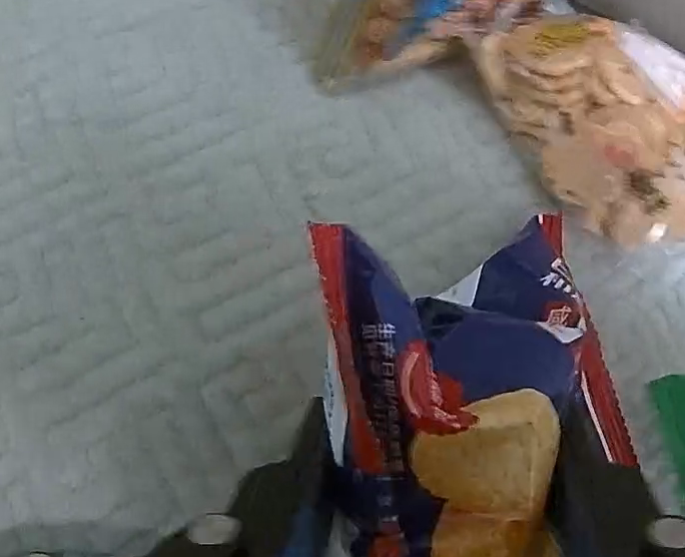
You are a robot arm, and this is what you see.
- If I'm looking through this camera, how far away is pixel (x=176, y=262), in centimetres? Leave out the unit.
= 15.8
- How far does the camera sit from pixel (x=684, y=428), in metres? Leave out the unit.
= 0.155
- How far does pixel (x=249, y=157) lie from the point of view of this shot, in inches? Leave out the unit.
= 6.9
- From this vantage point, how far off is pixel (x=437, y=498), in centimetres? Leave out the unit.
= 9.2
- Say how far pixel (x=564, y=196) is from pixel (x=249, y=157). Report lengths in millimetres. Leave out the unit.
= 101
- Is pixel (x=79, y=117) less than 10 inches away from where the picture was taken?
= Yes
